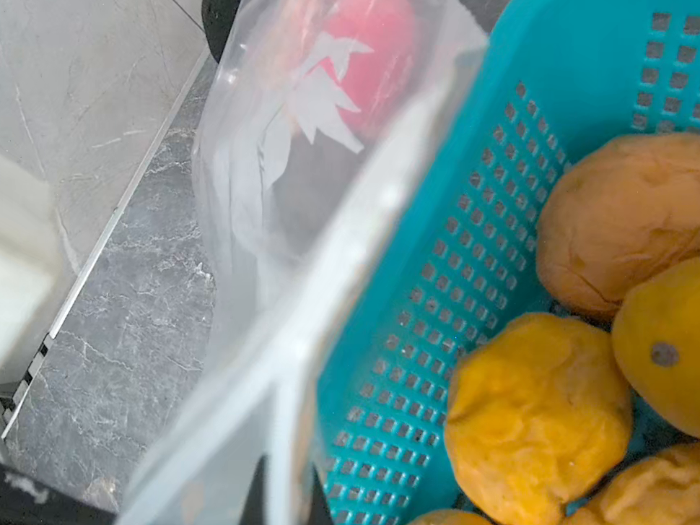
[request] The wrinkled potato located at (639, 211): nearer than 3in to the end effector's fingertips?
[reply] No
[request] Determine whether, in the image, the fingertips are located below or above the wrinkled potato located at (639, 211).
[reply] Below
